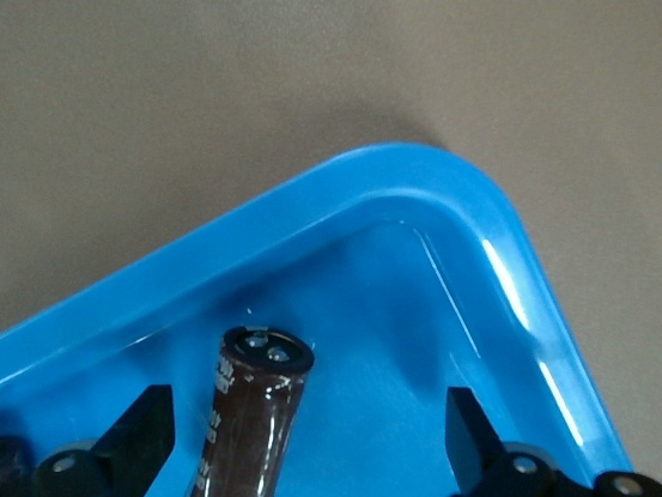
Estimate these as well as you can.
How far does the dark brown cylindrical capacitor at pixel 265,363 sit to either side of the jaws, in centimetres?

1.0 centimetres to the left.

